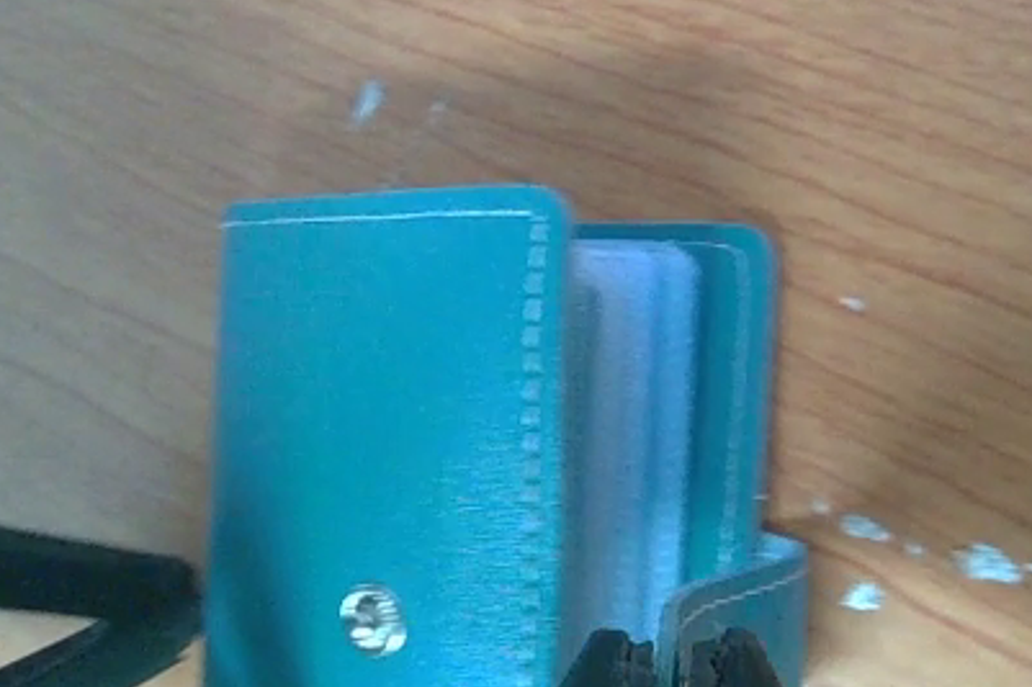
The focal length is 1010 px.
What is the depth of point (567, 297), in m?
0.113
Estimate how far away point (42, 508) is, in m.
0.182
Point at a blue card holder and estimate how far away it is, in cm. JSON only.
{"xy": [392, 613], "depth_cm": 11.9}
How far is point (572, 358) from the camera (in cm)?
11.6
